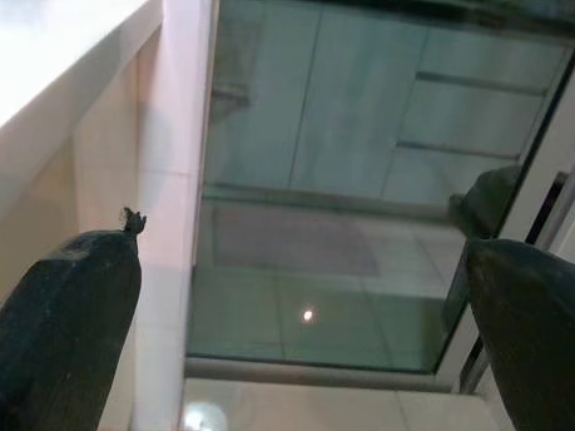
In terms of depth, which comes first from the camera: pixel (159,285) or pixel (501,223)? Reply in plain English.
Of the two, pixel (159,285) and pixel (501,223), the one nearest the camera is pixel (159,285).
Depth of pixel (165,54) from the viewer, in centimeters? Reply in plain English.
The distance between the lens and pixel (165,54) is 58.7 centimeters.
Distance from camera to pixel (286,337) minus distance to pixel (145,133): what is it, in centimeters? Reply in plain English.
Behind pixel (145,133), at a greater camera distance, sits pixel (286,337), by 45.2 centimeters.
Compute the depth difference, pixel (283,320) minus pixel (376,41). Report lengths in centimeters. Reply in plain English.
The distance from the camera to pixel (283,320) exceeds that to pixel (376,41) by 22.2 centimeters.
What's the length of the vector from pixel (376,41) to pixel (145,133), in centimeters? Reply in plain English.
The direct distance between pixel (376,41) and pixel (145,133) works out to 43.2 centimeters.
